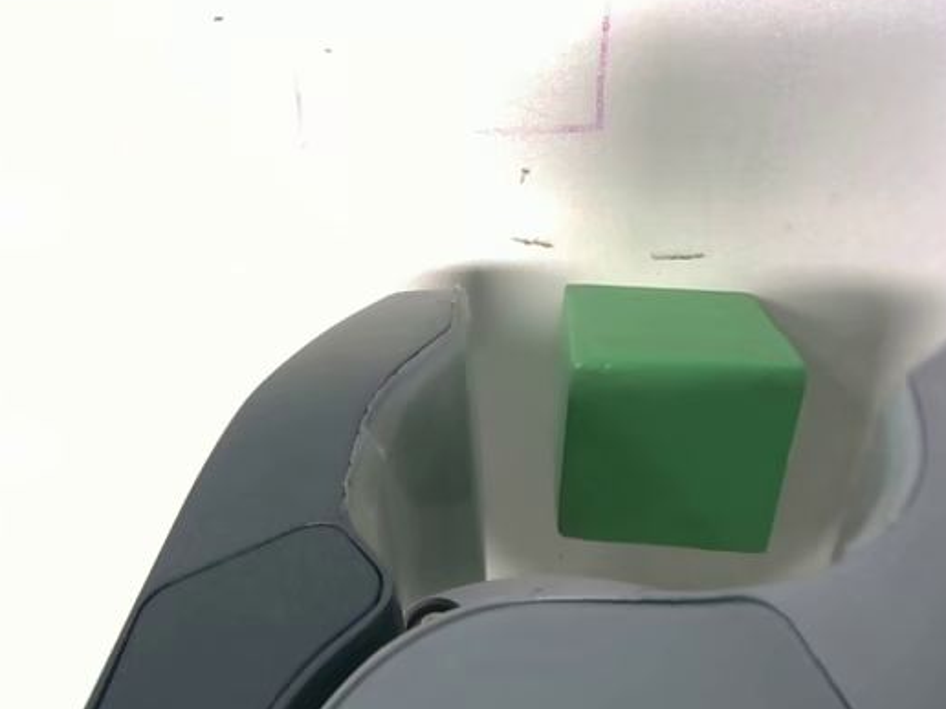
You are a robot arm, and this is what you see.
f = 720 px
Tell me the distance from the camera to the green cube at pixel (682, 378). (Unit: centimetres)
Answer:
11.5 centimeters.
Before I do anything, I need to know how wide the green cube at pixel (682, 378) is. (Unit: centimetres)
Answer:
3.8 centimeters.
